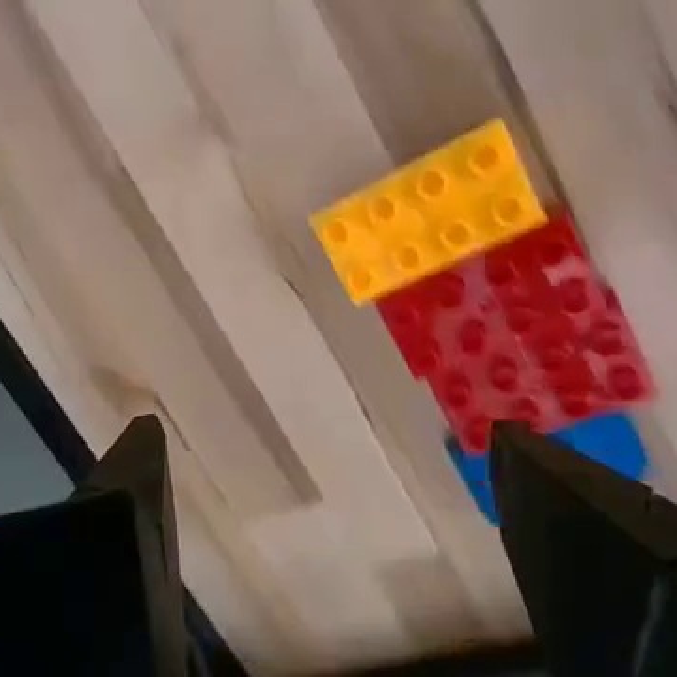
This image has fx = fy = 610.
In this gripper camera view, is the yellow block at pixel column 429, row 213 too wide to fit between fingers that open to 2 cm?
Yes
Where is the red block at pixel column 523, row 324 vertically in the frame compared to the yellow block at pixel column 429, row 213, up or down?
Down
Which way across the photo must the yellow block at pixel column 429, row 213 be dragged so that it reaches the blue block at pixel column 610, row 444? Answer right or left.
Right
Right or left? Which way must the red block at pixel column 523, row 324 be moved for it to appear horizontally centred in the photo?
Left
